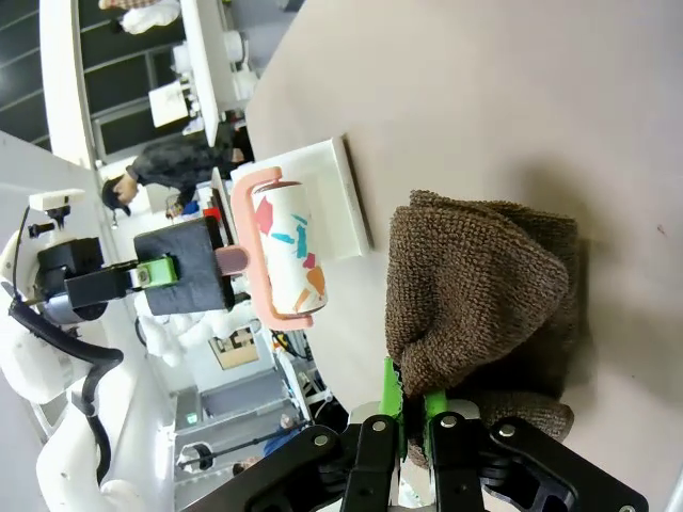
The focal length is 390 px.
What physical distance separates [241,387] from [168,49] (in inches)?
205.34

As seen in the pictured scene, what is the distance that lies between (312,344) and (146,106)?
5.76 metres

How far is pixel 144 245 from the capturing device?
12.64 inches

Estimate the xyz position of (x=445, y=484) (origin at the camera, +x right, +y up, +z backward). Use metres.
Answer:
(0.024, -0.047, -0.073)

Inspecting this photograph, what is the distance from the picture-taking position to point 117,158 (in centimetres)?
522.2

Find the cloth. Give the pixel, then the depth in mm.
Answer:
(480, 289), 103 mm

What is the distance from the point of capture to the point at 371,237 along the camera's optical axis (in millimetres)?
337

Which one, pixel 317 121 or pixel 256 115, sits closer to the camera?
pixel 317 121

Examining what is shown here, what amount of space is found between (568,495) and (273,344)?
255.0cm

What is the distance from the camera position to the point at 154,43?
15.623 feet

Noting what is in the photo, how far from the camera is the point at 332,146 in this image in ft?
1.04

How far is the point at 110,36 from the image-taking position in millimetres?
4462

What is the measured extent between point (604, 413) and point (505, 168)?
0.403 ft

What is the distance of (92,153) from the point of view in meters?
4.95

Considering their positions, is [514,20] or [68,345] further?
[68,345]

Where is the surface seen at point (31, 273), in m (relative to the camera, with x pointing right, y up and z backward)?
(-0.320, -0.006, -0.322)

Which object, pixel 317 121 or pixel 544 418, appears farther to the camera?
pixel 317 121

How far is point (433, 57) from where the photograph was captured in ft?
0.59
